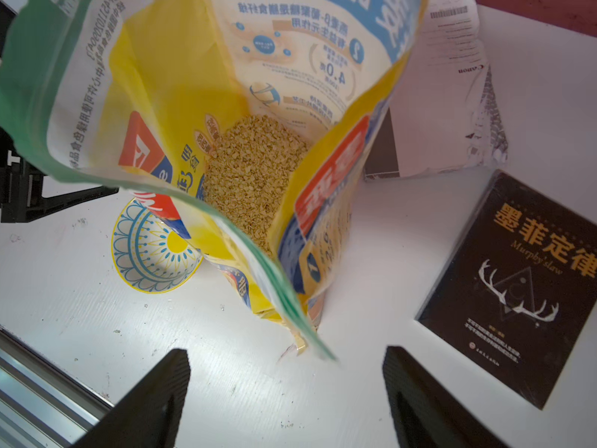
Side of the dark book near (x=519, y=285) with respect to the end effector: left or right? right
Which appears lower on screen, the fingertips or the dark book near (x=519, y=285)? the fingertips
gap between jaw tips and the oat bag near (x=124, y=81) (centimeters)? ~15.7 cm
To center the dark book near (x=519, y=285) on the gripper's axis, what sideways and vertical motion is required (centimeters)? right by 27.6 cm, down by 10.9 cm
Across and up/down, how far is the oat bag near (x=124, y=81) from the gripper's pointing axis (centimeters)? left by 8.9 cm, up by 8.9 cm
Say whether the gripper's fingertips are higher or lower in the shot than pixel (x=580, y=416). higher
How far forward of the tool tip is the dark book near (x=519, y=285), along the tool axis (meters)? ~0.171 m
